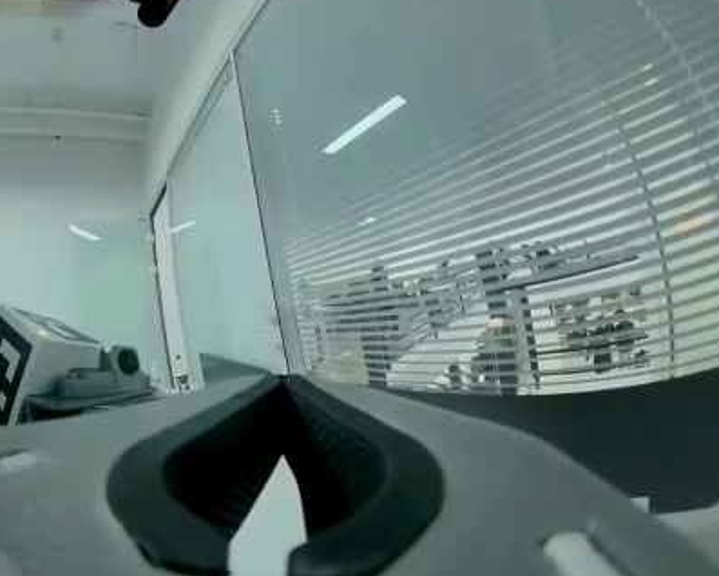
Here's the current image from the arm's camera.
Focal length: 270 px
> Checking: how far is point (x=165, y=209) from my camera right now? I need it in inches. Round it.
68 in
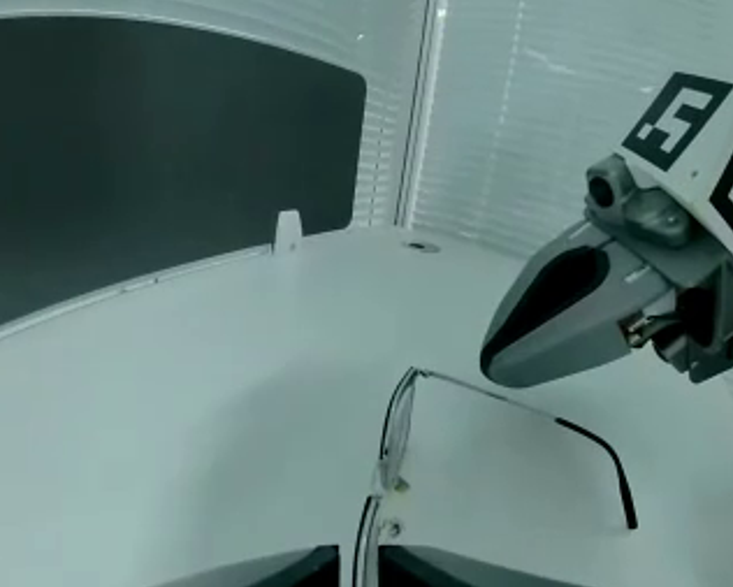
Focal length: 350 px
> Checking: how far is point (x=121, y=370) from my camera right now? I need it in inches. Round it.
8 in
